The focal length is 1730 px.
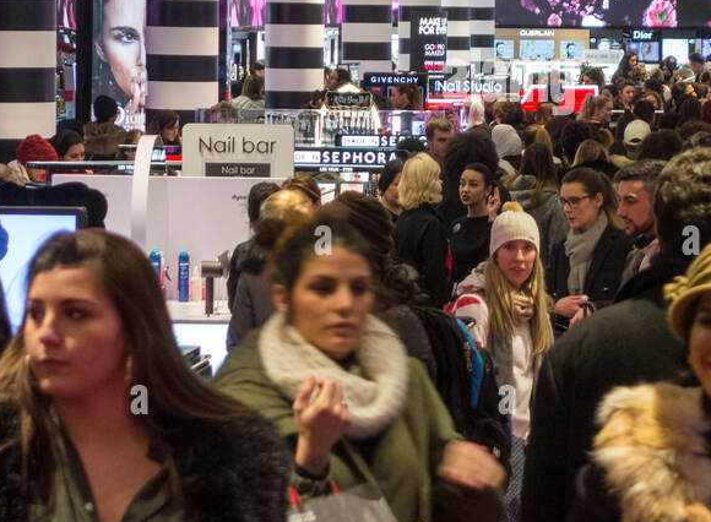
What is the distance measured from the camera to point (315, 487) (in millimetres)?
2751

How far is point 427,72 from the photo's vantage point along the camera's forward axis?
27459 millimetres

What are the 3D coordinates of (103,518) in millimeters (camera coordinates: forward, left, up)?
(2544, 357, -367)

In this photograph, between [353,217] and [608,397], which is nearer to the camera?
[608,397]

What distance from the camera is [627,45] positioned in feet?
131

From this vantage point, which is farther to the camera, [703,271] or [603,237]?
[603,237]

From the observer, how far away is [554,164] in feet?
30.1

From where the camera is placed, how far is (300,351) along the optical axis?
284cm

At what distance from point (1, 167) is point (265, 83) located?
15918mm

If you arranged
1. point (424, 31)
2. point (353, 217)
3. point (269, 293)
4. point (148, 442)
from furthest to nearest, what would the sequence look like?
point (424, 31) → point (269, 293) → point (353, 217) → point (148, 442)

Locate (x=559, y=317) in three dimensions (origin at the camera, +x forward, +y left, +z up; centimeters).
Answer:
(608, -72, -20)

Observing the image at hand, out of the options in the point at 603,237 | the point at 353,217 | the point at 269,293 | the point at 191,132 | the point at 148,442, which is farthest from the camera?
the point at 191,132

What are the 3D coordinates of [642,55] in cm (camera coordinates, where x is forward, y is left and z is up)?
(4275, -719, 513)

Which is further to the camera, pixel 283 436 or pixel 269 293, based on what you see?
pixel 269 293

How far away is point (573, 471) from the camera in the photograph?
2.86 metres

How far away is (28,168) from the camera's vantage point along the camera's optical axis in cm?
1214

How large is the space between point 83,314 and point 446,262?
14.3 feet

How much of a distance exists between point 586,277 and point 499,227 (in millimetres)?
1332

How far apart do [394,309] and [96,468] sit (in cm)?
174

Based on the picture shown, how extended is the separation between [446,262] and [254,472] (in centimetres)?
439

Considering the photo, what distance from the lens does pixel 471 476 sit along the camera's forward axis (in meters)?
2.94

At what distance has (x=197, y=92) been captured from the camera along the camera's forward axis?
21002 mm

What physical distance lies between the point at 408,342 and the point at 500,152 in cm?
689
